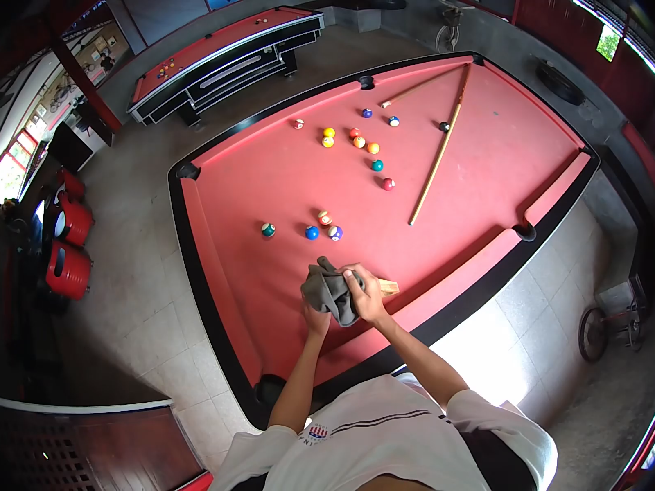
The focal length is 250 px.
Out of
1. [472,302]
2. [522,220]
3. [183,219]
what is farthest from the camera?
[183,219]

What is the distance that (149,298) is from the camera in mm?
1636

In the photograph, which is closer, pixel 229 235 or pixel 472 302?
pixel 472 302

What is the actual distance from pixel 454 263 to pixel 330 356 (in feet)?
1.544

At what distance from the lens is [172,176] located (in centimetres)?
98.5

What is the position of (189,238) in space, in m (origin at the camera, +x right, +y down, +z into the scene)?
(-0.517, -0.026, 0.840)

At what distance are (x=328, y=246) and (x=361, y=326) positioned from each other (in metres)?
0.274

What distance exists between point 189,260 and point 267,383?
50.8 centimetres

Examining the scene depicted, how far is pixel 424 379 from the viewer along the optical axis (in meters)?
0.416

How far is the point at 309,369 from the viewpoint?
51.2 cm

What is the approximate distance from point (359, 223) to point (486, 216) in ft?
1.503

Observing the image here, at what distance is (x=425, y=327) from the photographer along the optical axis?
2.102ft

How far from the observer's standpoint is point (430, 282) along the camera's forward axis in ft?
2.312

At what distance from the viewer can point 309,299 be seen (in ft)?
1.719

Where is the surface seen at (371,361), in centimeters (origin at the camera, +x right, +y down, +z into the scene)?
(14.3, 38.3, 75.8)

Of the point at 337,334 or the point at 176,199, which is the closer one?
the point at 337,334

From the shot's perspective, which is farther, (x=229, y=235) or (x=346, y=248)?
(x=229, y=235)

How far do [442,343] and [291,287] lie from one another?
1.045 m

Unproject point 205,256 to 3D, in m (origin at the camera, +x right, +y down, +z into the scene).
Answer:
(-0.421, 0.038, 0.795)

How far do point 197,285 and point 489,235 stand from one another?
3.299 ft

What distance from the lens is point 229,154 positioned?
98.3 cm

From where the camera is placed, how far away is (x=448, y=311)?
646mm

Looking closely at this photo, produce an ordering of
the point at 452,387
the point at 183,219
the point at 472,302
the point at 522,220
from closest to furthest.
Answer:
the point at 452,387, the point at 472,302, the point at 522,220, the point at 183,219
